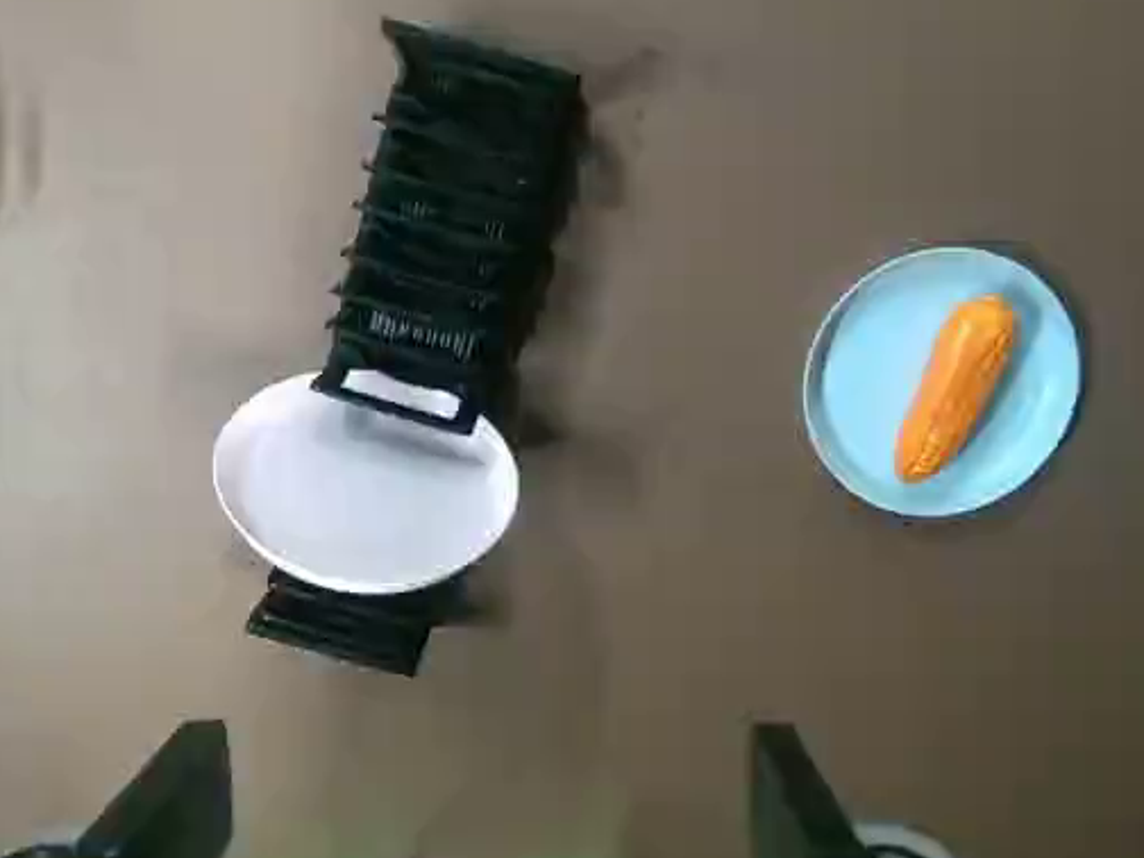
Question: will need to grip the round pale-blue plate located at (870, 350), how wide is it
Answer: around 18.4 centimetres

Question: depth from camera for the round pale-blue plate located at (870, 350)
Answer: around 60.6 centimetres

